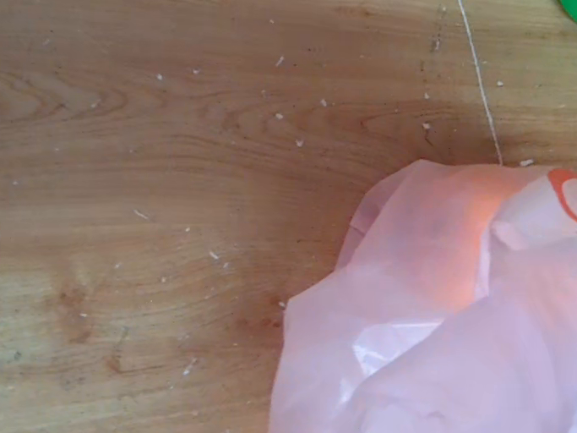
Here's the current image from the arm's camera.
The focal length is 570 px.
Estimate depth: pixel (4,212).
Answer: 30.7 cm
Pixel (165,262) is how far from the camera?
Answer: 31.0 cm
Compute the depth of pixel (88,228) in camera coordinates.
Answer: 31.0 cm
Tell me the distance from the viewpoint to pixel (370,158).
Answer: 33.6 cm
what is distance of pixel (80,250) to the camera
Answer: 30.7 cm
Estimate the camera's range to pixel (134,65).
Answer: 33.0 cm
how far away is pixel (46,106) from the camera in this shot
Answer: 32.0 cm
